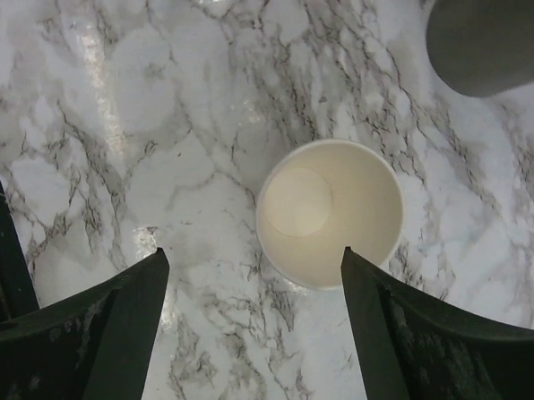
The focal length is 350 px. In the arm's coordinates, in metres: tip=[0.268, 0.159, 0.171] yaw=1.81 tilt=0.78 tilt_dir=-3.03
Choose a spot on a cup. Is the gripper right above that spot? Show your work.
Cup: pixel (331, 197)
Where the gripper would land: (237, 221)
Gap right in the image: about 0.084 m
Gap up in the image: about 0.020 m
Image right, in the arm's axes = (cos(yaw), sin(yaw)) = (cos(1.81), sin(1.81)) = (-0.237, 0.972)
Image up, in the arm's axes = (-sin(yaw), cos(yaw)) = (-0.972, -0.237)
Move = gap right * image right + gap up * image up = 0.084 * (-0.237, 0.972) + 0.020 * (-0.972, -0.237) = (-0.039, 0.077) m
Goal = tip + move = (0.268, 0.159) + (-0.039, 0.077) = (0.229, 0.236) m
Distance to move = sqrt((-0.039)^2 + 0.077^2) = 0.086 m
Lined up (within 0.02 m)? 0.086 >= 0.02, so no
